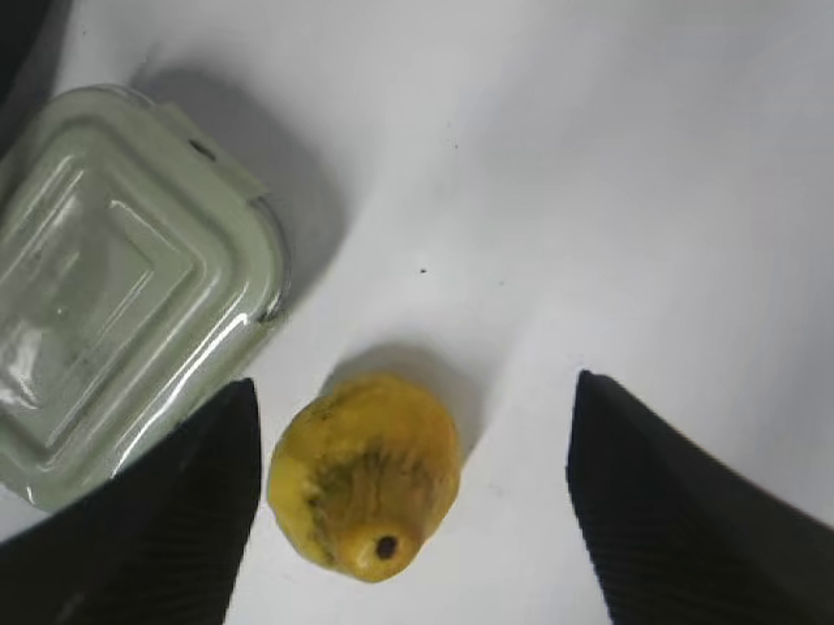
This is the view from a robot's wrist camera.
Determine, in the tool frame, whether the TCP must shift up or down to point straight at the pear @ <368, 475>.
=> Down.
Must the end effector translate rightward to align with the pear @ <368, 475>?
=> No
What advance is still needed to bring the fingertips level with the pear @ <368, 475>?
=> Roughly 6.1 cm.
